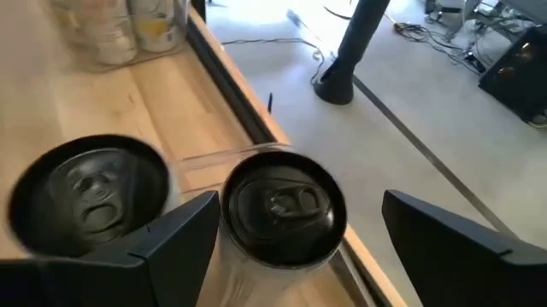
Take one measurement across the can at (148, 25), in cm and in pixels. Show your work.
True size ≈ 5.1 cm
Opposite edges: (135, 27), (174, 22)
Size in pixels = √((174 − 135)² + (27 − 22)²) = 39 px
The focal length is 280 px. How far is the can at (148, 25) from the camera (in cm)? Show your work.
Depth = focal length × true size ÷ size in pixels = 280 × 5.1 ÷ 39 = 36.6 cm
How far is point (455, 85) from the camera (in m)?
2.163
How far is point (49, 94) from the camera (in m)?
0.322
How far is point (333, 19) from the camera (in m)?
2.394
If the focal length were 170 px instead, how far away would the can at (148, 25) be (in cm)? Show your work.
Depth = focal length × true size ÷ size in pixels = 170 × 5.1 ÷ 39 = 22.2 cm
